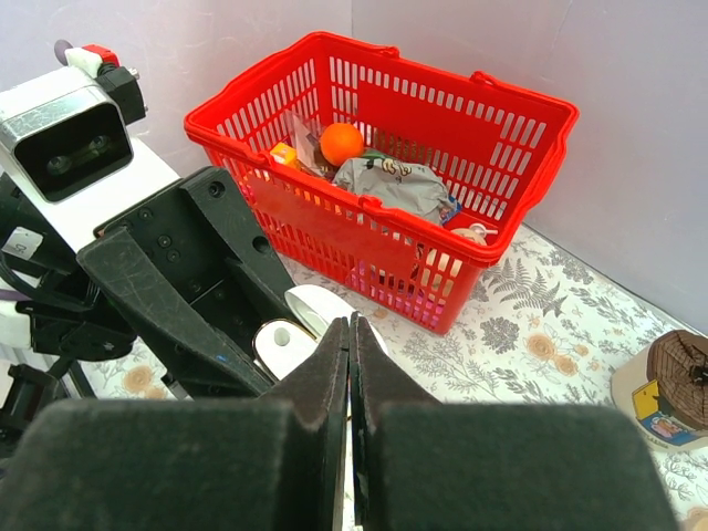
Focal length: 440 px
> Between the red basket at pixel column 503, row 122 and the point at column 670, row 147, which is nearer the lens? Tell me briefly.
It looks like the point at column 670, row 147 is nearer.
> What's the straight distance from the point at column 14, row 304 over to the point at column 599, row 209, in mm? Roughly is fine. Tell me briefly.
Close to 736 millimetres.
> Estimate how far from the lens the point at column 569, row 70 is. [mm] Roughly is fine. Tell me briefly.
It's 604 millimetres away.
> For the log: distance between the red basket at pixel column 503, row 122 and the point at column 569, row 70, in mm? Roughly is fine. Tell me briefly.
It's about 107 millimetres.
> what depth is the point at column 599, row 209 at
[mm] Roughly is fine. Tell me briefly.
680 millimetres, roughly.
> How far away from the viewer does the point at column 449, row 393 sit, in mm? Roughly is fine. Tell me briefly.
It's about 590 millimetres away.
> Is the point at column 14, row 304 nearer the camera than the point at column 500, row 56, or is it the reverse? Tell me briefly.
The point at column 14, row 304 is closest.
